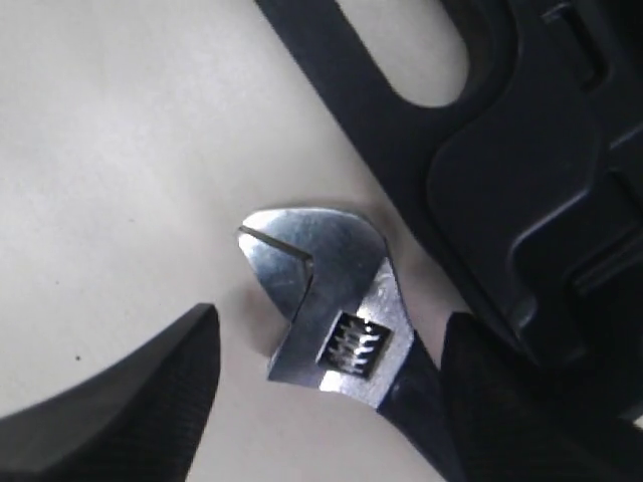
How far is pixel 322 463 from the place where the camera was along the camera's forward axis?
0.492 feet

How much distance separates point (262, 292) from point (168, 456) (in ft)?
0.194

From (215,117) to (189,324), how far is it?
5.9cm

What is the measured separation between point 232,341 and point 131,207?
48 mm

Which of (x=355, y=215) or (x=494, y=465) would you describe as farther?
(x=355, y=215)

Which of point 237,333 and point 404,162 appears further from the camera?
point 237,333

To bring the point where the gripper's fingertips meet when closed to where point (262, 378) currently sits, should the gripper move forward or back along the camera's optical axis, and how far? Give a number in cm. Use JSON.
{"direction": "forward", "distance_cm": 2.5}

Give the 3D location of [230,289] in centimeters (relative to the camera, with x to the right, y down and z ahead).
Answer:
(-2.6, 2.0, 14.1)

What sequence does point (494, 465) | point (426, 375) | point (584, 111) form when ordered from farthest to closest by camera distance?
point (426, 375), point (584, 111), point (494, 465)

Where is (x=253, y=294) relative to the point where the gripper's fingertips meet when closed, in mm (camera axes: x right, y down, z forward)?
(-21, -12, 22)

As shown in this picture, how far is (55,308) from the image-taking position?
14.1 cm

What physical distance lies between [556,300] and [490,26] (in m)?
0.069

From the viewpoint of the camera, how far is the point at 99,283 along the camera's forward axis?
14.0cm

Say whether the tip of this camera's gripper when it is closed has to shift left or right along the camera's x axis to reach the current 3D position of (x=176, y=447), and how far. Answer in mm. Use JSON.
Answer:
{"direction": "left", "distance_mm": 28}

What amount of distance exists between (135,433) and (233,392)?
77 millimetres

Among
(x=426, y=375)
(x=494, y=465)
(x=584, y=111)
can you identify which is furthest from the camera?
(x=426, y=375)

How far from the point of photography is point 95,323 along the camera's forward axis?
0.465 ft

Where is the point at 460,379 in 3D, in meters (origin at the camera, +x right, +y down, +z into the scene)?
(0.030, 0.034, 0.106)

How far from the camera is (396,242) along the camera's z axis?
141mm

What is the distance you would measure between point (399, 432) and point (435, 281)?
0.048 meters

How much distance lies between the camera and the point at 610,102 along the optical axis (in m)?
0.119

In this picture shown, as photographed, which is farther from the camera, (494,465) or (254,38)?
(254,38)

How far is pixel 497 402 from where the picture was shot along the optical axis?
88 millimetres

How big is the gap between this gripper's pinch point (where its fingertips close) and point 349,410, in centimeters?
3.7

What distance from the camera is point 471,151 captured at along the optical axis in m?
0.118

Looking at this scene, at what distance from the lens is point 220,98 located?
134 mm

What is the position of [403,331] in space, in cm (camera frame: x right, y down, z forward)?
(2.3, 3.2, 14.0)
